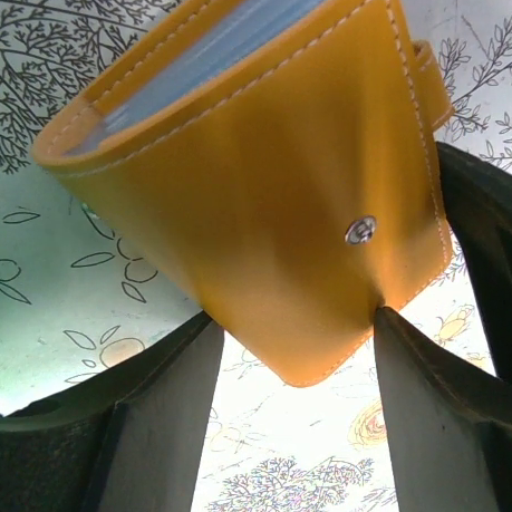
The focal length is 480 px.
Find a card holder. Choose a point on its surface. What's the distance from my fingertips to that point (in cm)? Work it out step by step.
Where the fingertips would meet: pixel (296, 312), depth ≈ 14.9 cm
Card holder: pixel (263, 182), depth ≈ 9.2 cm
Ahead = object depth - fingertip depth = 9.2 - 14.9 = -5.7 cm
Right of the fingertips ≈ -0.5 cm
Down from the fingertips ≈ -3.2 cm
Total distance = √(ahead² + right² + down²) = √((-5.7)² + (-0.5)² + (-3.2)²) = 6.6 cm
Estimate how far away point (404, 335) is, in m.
0.11
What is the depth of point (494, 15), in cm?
13.6
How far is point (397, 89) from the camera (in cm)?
9.2
